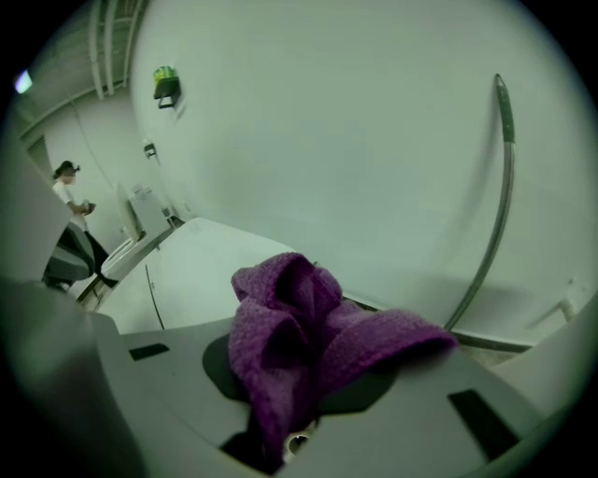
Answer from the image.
What's the spatial distance between the spot at [239, 176] and the spot at [186, 150]?
Options: 9.4 inches | 19.4 inches | 40.1 inches | 4.5 inches
19.4 inches
Does the spot at [355, 188] or the spot at [186, 150] sit farther from the camera?
Options: the spot at [355, 188] | the spot at [186, 150]
the spot at [186, 150]
What's the z-distance of the spot at [224, 198] from the camera?
Options: 24.7 inches | 16.0 inches | 59.1 inches | 38.2 inches
24.7 inches
